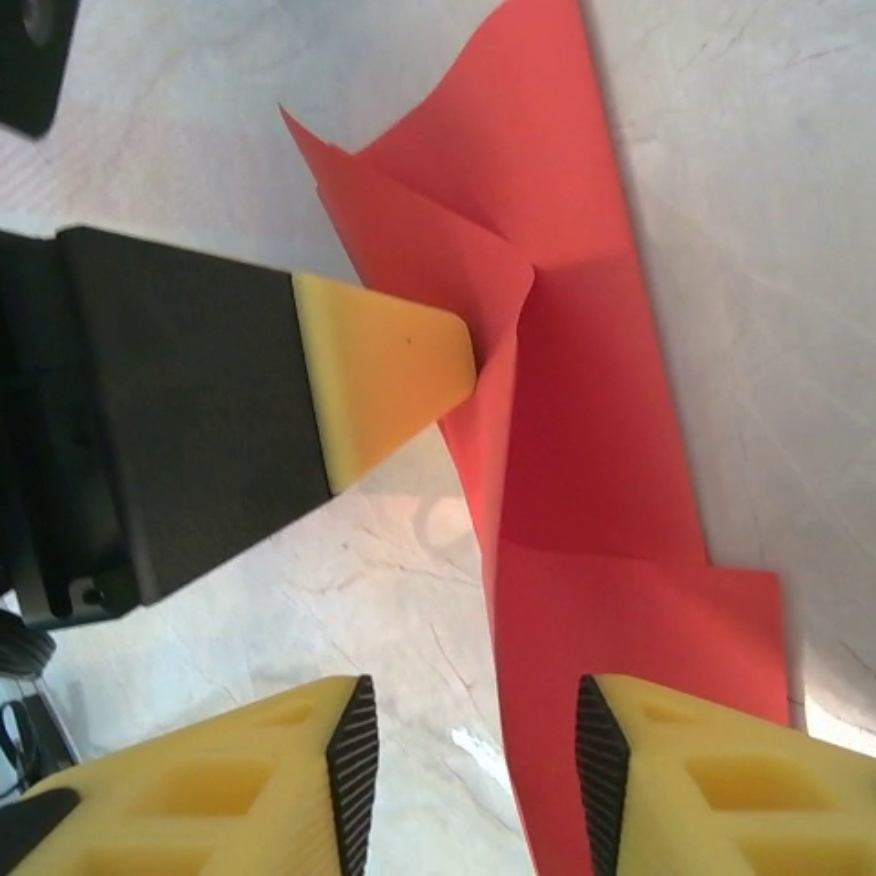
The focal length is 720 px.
Q1. How far ahead along the tool axis is the red paper sheet seen at x=482, y=210 from the TCP? In centimetres, please. Use a full sentence.
A1. The fingertips would come level with the red paper sheet seen at x=482, y=210 after a forward move of 7.3 cm.

Q2. Up or down in my own frame, to aim at the red paper sheet seen at x=482, y=210? Use a full sentence.
A2. Pointing the TCP at the red paper sheet seen at x=482, y=210 means moving it in the image up.

